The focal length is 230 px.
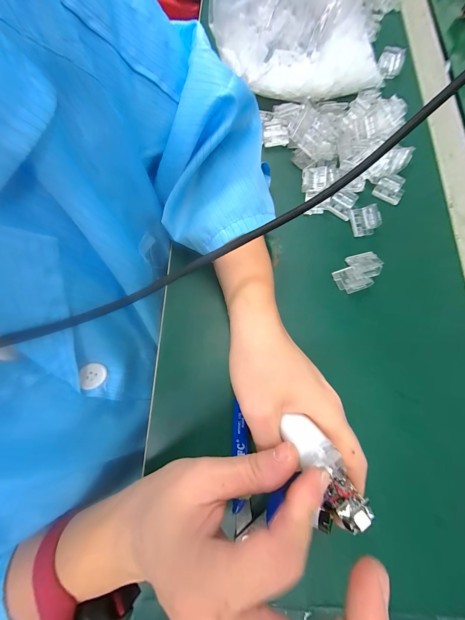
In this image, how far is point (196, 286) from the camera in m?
0.24

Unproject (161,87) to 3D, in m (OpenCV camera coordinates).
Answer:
(-0.047, -0.148, 0.156)

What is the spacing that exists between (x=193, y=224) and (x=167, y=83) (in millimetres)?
90

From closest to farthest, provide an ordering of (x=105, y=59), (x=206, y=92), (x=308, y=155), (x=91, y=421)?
(x=105, y=59)
(x=206, y=92)
(x=91, y=421)
(x=308, y=155)

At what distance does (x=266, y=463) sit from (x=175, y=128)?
225mm

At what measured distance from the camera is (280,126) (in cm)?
27.3

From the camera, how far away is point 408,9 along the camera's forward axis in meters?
0.34

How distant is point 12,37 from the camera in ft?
0.32

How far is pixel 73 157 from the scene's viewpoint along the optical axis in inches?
4.94

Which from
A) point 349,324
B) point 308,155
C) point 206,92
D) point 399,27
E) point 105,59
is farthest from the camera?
point 399,27

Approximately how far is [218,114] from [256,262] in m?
0.10

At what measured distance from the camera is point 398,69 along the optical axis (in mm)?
298

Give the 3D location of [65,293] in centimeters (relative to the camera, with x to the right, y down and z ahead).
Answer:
(-10.0, -1.0, 14.0)

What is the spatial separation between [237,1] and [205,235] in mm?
226

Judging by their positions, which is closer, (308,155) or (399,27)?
(308,155)

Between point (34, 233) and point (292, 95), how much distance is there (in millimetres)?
322

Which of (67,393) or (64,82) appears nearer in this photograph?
(64,82)

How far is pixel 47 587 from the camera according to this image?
13.8cm

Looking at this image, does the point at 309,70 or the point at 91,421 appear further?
the point at 309,70

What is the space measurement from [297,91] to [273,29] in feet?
0.46

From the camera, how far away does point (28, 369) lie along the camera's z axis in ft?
0.47

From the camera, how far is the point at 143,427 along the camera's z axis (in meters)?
0.22

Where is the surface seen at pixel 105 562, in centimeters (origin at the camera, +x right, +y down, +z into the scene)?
(-7.4, 14.8, 13.7)
